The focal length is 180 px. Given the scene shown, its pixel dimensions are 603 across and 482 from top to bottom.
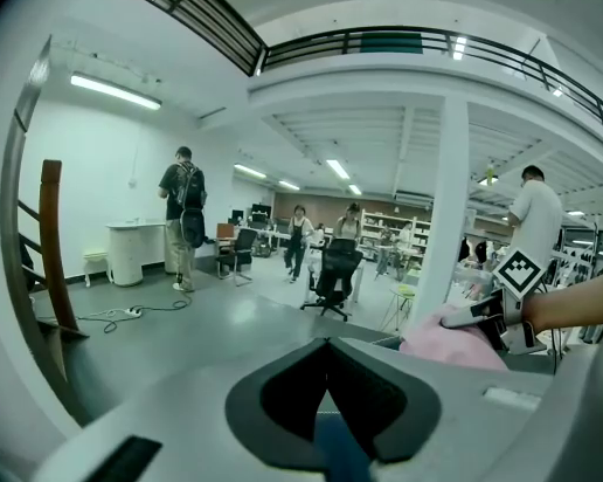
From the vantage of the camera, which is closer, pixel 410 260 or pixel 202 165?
pixel 202 165

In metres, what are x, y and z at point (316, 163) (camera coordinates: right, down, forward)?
(0.328, -1.937, 4.225)

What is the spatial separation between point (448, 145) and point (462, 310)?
1723 mm

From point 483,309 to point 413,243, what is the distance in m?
5.20

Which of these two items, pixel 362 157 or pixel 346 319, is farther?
pixel 362 157

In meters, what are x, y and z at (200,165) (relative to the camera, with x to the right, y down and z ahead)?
(-1.974, -1.449, 3.160)

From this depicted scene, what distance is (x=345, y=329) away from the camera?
1.66 m

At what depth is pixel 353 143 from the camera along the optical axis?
3.18 m

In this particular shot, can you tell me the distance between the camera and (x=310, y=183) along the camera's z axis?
539.1 cm

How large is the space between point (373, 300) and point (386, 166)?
10.551 ft

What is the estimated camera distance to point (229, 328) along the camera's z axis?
5.035 ft

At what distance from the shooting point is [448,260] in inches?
49.22

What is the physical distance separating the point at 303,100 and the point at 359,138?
1.57 meters

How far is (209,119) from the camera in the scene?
2735mm

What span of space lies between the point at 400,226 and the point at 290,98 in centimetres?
435.6

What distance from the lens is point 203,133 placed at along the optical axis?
3.04 metres

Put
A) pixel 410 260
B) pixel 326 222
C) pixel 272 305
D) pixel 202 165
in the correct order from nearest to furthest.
pixel 272 305 < pixel 202 165 < pixel 410 260 < pixel 326 222

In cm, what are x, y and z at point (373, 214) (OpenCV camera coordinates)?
(213.2, -80.8, 499.8)

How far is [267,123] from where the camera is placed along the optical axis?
260.8cm

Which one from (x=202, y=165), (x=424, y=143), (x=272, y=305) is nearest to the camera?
(x=272, y=305)

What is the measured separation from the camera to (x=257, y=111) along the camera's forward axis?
2.22m

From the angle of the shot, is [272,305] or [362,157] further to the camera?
[362,157]

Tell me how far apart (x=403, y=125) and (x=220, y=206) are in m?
3.72
